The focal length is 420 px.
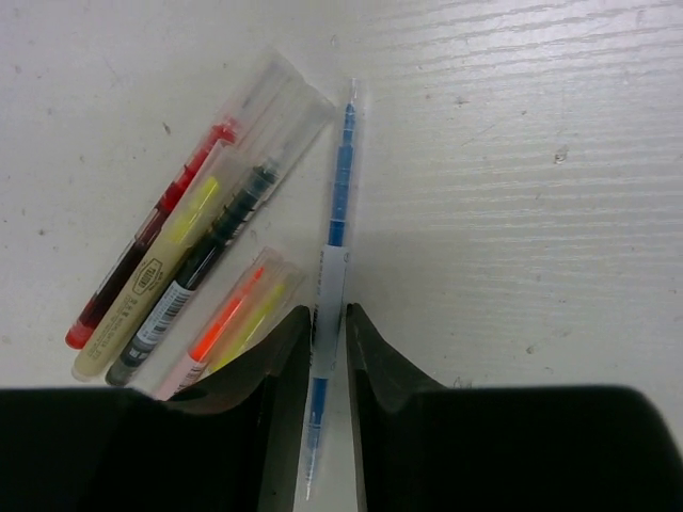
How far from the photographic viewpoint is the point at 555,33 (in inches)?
4.87

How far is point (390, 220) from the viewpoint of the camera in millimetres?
144

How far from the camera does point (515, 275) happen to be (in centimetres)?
13.9

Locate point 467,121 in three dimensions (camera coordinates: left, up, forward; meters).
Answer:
(-0.039, 0.044, 0.133)

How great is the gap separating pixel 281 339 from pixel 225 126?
83 millimetres

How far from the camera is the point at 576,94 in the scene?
0.412 feet

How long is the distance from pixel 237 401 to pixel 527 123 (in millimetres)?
117

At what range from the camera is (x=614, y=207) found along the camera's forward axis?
0.129 meters

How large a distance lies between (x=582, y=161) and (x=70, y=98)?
0.598 feet

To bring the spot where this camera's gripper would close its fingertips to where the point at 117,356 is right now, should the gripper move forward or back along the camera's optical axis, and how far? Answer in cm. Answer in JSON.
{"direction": "forward", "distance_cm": 2.5}

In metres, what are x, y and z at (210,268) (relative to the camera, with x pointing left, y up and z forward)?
(0.049, -0.003, 0.156)

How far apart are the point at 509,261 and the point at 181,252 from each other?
11.6 centimetres

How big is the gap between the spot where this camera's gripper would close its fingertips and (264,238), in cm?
3.6

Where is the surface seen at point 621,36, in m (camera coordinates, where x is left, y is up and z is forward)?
(-0.080, 0.064, 0.121)

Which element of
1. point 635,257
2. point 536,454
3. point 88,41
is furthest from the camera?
point 88,41

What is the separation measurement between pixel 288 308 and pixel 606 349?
0.109 metres

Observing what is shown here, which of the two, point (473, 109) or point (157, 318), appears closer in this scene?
point (473, 109)

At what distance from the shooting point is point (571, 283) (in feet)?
0.446

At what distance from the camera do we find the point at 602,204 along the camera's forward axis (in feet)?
0.426

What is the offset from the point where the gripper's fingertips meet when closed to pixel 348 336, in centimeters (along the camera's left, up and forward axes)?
(-0.7, -0.4, -2.5)

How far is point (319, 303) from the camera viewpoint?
14.9 centimetres

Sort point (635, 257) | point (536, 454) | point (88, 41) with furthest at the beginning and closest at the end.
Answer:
point (88, 41)
point (635, 257)
point (536, 454)

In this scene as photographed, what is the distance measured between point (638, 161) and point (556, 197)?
0.025 m

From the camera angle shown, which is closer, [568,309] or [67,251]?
[568,309]

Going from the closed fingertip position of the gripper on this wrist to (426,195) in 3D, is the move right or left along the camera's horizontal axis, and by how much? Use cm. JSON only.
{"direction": "right", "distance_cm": 3.3}

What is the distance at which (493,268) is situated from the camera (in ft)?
0.460

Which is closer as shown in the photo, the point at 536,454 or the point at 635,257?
the point at 536,454
